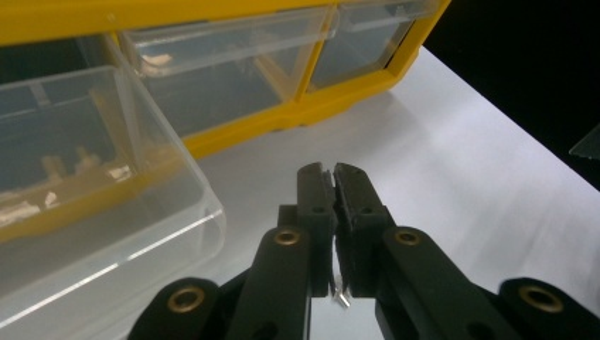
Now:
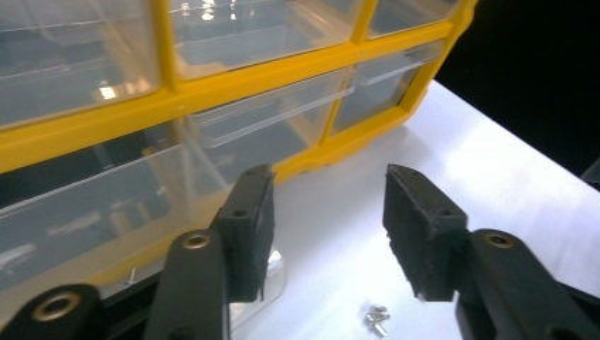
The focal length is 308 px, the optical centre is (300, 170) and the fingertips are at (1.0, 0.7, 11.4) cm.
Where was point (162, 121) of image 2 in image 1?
[86, 32]
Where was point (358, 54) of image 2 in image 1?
out of view
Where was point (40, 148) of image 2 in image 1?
out of view
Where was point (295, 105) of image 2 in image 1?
[264, 40]
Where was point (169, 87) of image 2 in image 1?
out of view
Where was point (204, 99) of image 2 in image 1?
[142, 12]
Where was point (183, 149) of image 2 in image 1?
[117, 73]
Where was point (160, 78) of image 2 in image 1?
out of view
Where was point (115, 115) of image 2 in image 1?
[17, 8]
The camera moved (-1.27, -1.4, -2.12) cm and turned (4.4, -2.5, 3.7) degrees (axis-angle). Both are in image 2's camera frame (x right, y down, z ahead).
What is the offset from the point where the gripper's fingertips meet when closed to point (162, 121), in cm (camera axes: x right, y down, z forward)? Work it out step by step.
Match in image 1: (86, 32)
Lens distortion: small
Corrected for the turn = (86, 32) rotated by (-4.4, 2.5, -3.7) degrees = (104, 76)
Parallax in x = 104 - 162 = -58 px
Pixels from centre = 104 - 300 = -196 px
Depth = (focal length * move right - pixels from centre * move ahead) / parallax = (308 * (-1.27) - (-196) * (-2.12)) / (-58) = (-391.16 - 415.52) / (-58) = -806.68 / (-58) = 13.9 cm
Right of the camera = (x - centre x) * depth / focal length = (162 - 300) * 13.9 / 308 = -6.2 cm
Down from the camera = (y - centre y) * depth / focal length = (121 - 170) * 13.9 / 308 = -2.2 cm
From the fingertips = (right, down, depth) - fingertips = (-6.2, -2.2, 13.9) - (1.0, 0.7, 11.4) = (-7.2, -2.9, 2.5) cm
Between the fingers? no
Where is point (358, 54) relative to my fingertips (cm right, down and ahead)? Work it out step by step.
Match in image 1: out of view, so can't triangulate
Depth by eye: about 20.0 cm
Right of the camera = (x - centre x) * depth / focal length = (358 - 300) * 20.0 / 308 = 3.8 cm
Down from the camera = (y - centre y) * depth / focal length = (54 - 170) * 20.0 / 308 = -7.5 cm
From the fingertips = (right, down, depth) - fingertips = (3.8, -7.5, 20.0) - (1.0, 0.7, 11.4) = (2.8, -8.2, 8.6) cm
Between the fingers? no
